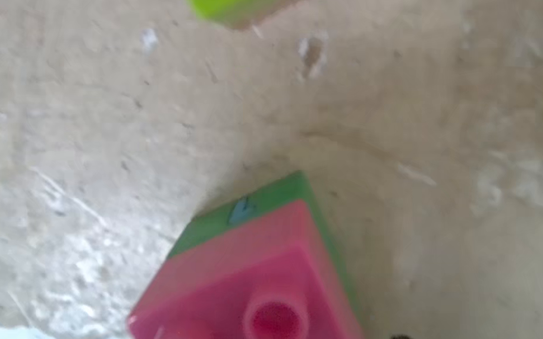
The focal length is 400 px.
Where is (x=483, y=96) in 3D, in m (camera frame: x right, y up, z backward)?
(0.050, 0.016, -0.091)

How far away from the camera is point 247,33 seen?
0.090 metres

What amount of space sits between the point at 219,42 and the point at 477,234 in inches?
3.07

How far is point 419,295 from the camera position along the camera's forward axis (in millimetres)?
105

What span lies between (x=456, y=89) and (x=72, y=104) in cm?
9.2

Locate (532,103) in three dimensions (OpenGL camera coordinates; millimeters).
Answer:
(62, 15, -90)

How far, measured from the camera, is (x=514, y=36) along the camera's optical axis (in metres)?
0.087

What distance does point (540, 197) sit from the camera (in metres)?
0.096

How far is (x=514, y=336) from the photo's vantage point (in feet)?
0.349

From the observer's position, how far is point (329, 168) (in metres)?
0.097

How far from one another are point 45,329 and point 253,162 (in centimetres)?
7.2

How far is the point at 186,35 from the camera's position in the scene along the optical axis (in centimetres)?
9.1

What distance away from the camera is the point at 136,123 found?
97 millimetres

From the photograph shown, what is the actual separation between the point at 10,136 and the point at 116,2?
4.1cm

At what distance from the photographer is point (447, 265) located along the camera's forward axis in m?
0.102

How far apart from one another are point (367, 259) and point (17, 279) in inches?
3.62

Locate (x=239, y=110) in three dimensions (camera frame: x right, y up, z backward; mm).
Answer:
(-7, 14, -95)

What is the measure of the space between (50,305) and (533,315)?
128 mm
